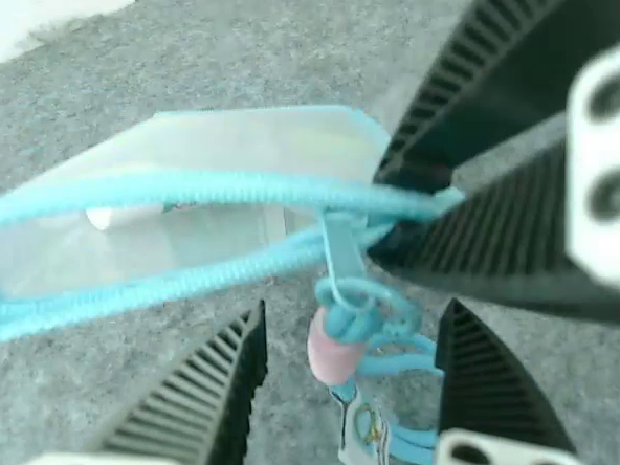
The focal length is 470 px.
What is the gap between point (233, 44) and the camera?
30.1 centimetres

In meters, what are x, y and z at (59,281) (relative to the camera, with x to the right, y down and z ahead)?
(-0.121, 0.024, 0.230)

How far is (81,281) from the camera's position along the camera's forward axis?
227 mm

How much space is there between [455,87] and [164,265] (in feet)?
0.535

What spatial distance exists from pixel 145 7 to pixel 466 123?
30.7cm

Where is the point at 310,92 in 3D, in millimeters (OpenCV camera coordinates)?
(0, -79, 269)

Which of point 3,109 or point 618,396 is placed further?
point 3,109

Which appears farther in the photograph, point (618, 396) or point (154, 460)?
point (618, 396)

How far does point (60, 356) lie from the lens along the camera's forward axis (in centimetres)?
21.3

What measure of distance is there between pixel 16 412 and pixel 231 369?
160 millimetres

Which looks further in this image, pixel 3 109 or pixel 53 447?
pixel 3 109

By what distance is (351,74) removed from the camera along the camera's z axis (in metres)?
0.270

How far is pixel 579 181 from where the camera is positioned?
61 millimetres

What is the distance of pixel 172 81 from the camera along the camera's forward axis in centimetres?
29.3

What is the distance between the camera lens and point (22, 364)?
0.214 meters

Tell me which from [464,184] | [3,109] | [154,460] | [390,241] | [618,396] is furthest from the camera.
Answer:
[3,109]

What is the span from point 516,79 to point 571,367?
0.130 meters

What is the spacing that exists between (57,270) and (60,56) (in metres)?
0.173

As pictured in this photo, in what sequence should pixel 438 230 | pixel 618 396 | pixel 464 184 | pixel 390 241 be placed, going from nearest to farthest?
pixel 438 230 < pixel 390 241 < pixel 618 396 < pixel 464 184

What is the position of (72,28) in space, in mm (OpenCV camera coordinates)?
(-168, -144, 339)

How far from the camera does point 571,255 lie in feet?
0.204

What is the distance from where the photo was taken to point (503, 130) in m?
0.107

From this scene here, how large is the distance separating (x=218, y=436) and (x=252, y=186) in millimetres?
56
